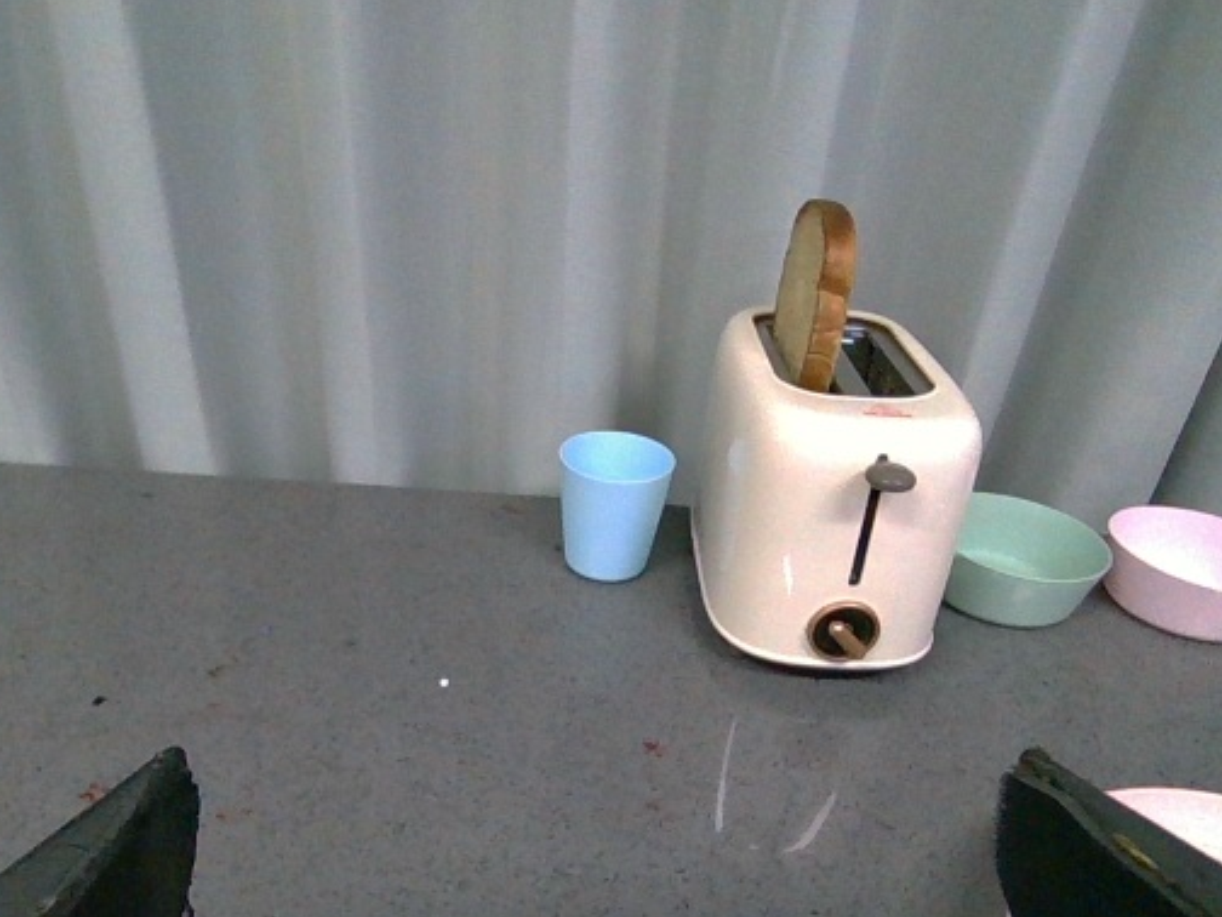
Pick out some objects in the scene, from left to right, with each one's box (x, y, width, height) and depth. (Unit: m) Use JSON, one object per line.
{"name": "blue cup", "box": [560, 432, 116, 150], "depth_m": 0.619}
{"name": "pink toaster", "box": [691, 311, 291, 361], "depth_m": 0.522}
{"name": "bread slice", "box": [771, 199, 85, 194], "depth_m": 0.532}
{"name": "green bowl", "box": [943, 492, 170, 136], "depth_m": 0.698}

